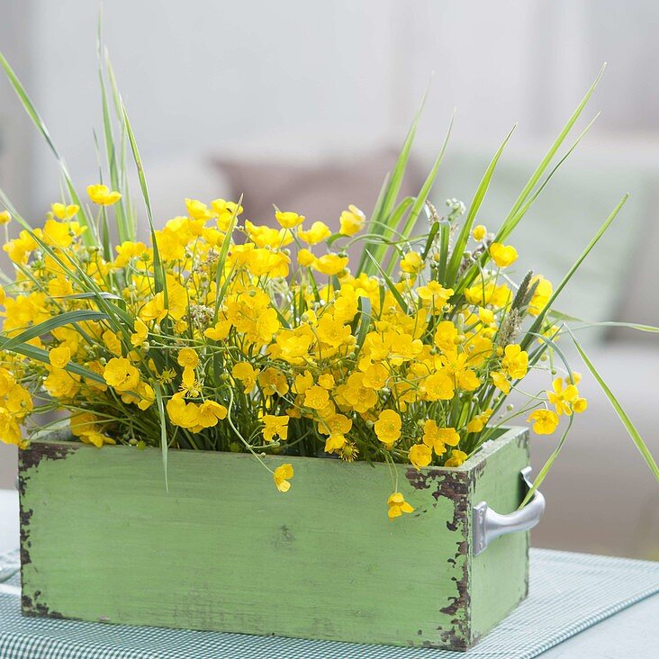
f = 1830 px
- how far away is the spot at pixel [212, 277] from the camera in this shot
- About 1.23 m.
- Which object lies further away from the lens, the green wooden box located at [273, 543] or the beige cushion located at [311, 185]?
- The beige cushion.
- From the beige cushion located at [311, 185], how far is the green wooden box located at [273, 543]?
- About 1.94 m.
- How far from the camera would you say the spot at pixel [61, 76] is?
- About 3.86 m.
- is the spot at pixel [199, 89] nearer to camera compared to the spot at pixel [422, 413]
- No.
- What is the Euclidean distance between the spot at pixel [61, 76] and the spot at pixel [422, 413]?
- About 2.75 m.
